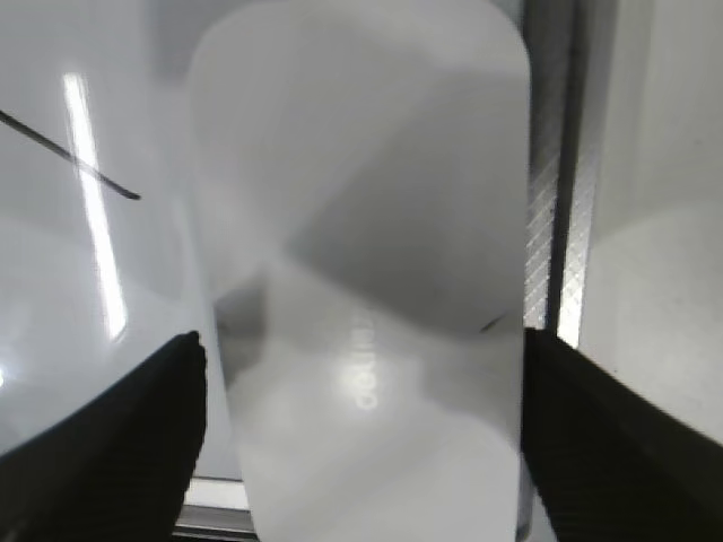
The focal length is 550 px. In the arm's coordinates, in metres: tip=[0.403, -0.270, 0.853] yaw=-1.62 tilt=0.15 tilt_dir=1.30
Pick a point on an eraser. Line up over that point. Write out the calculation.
Eraser: pixel (362, 225)
Spot straight below the gripper: (358, 366)
Gap right in the image ≈ 0.001 m
Gap up in the image ≈ 0.036 m
Image right, in the arm's axes = (cos(yaw), sin(yaw)) = (cos(-1.62), sin(-1.62)) = (-0.049, -0.999)
Image up, in the arm's axes = (-sin(yaw), cos(yaw)) = (0.999, -0.049)
Move = gap right × image right + gap up × image up = 0.001 × (-0.049, -0.999) + 0.036 × (0.999, -0.049) = (0.036, -0.003) m
Target = tip + move = (0.403, -0.270) + (0.036, -0.003) = (0.439, -0.273) m
Distance to move = √(0.036² + (-0.003)²) = 0.036 m
Lined up before the move (within 0.02 m)? 0.036 ≥ 0.02, so no
